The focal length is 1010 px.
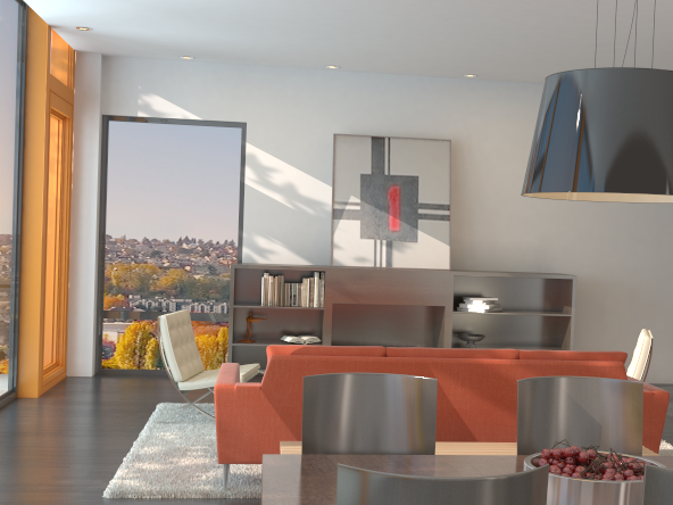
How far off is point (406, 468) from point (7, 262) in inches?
233

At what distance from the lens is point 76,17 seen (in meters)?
8.37

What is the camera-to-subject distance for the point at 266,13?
7.81m

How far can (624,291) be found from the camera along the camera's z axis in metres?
10.6

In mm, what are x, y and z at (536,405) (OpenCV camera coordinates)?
(731, 561, 3643)

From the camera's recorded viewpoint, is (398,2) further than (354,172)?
No

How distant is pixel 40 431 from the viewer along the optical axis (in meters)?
7.33

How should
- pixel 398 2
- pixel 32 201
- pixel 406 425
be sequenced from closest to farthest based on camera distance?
pixel 406 425
pixel 398 2
pixel 32 201

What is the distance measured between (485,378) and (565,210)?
5.32 m

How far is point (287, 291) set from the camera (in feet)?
32.2

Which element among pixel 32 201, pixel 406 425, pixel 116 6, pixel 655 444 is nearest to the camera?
pixel 406 425

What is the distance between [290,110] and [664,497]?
8.44 metres

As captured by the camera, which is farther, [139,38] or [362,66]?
[362,66]

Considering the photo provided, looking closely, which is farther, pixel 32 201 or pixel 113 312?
pixel 113 312

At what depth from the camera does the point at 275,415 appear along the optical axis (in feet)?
18.2

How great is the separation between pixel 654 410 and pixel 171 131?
20.2 feet

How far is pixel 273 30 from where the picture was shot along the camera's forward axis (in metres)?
8.45

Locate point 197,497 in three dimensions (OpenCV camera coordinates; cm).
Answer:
(-76, 134, 558)

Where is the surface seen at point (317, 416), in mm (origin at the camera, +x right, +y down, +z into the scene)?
(-64, 578, 3558)

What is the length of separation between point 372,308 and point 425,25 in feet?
9.72

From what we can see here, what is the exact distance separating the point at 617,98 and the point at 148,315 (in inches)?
320

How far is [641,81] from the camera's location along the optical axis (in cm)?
269

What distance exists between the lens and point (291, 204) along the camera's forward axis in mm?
10331
